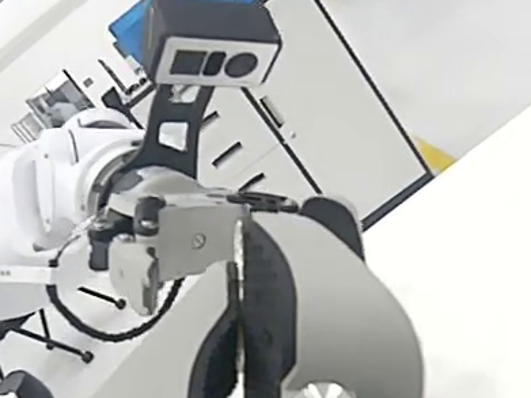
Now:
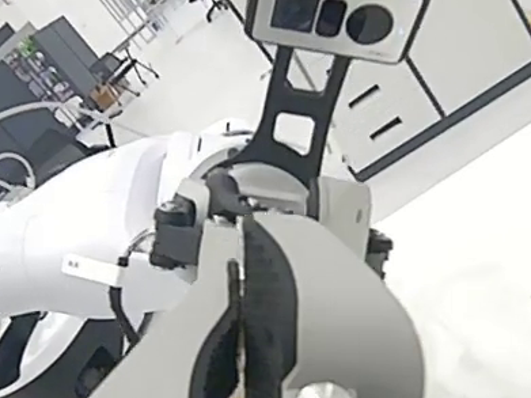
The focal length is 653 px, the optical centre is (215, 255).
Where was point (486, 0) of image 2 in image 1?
[374, 127]
